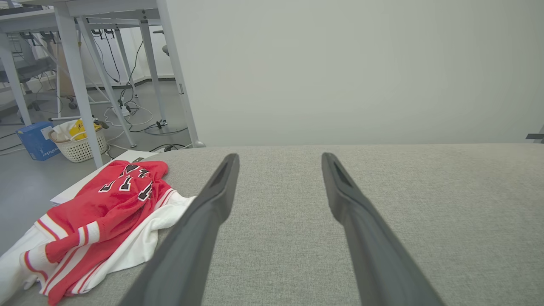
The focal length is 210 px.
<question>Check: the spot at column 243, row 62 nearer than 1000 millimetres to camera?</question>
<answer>yes</answer>
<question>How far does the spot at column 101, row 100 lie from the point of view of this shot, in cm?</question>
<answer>221.5 centimetres</answer>
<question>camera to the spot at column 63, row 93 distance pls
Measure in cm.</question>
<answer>205.9 centimetres</answer>
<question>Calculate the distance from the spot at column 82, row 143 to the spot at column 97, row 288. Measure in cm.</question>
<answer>126.2 centimetres</answer>
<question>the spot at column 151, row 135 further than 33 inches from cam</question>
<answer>yes</answer>
